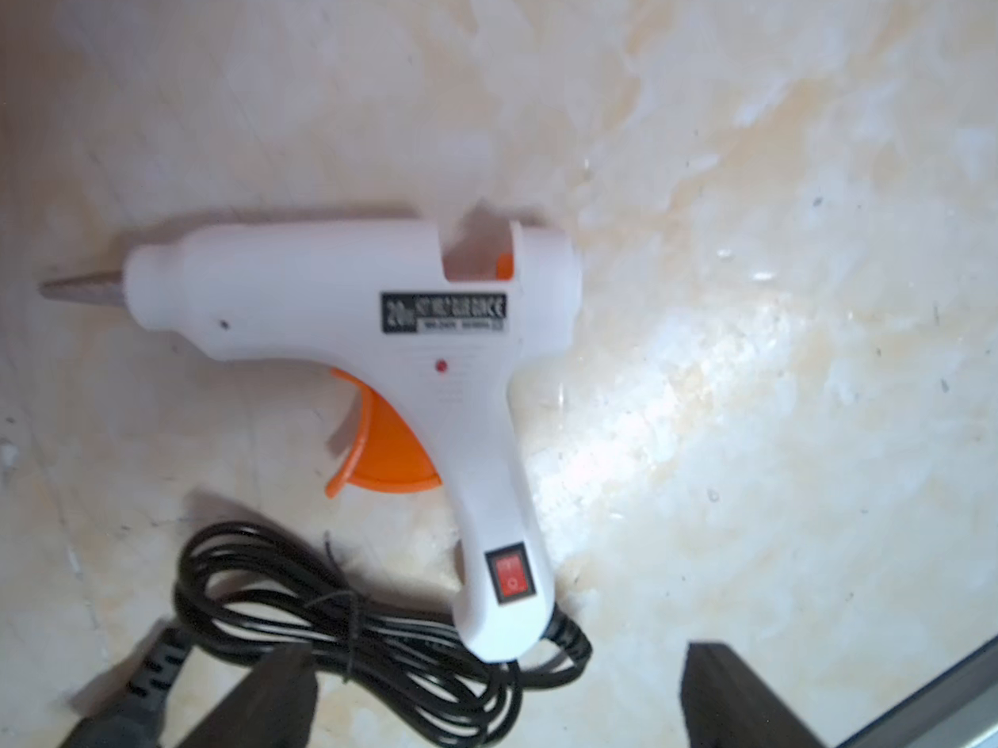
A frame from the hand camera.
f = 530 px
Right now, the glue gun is 81 millimeters from the gripper tips.
